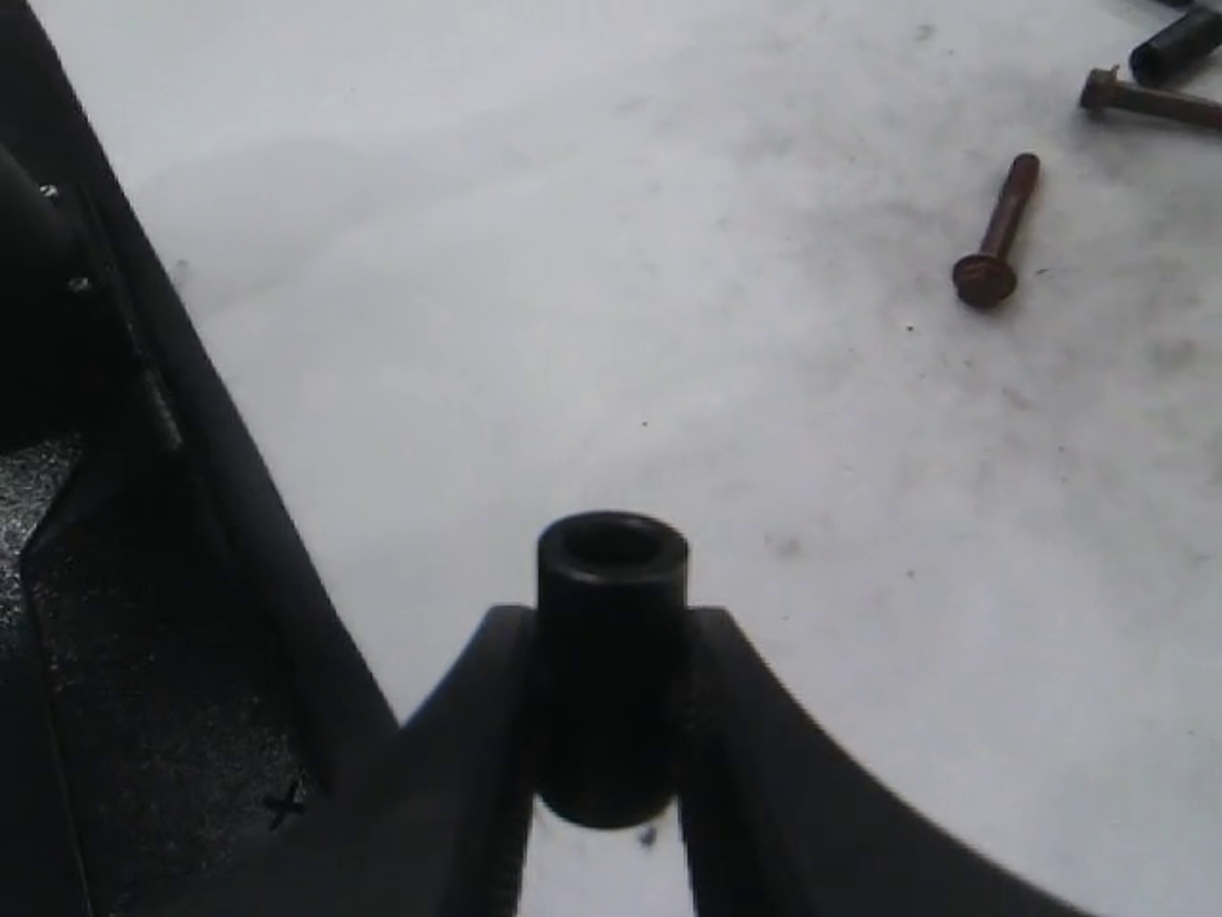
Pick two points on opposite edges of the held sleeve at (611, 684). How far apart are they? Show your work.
True span ≈ 3.7 cm
Endpoints: (611, 512), (611, 828)
Apparent span = 828 - 512 = 316 px
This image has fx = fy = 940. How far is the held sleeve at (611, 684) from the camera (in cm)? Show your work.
Depth = focal length × true span / apparent span = 940 × 3.7 / 316 = 11.0 cm
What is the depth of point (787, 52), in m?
0.415
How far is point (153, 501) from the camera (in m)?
0.321
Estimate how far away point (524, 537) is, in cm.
29.8
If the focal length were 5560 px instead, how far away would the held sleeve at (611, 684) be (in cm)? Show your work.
Depth = focal length × true span / apparent span = 5560 × 3.7 / 316 = 65.1 cm
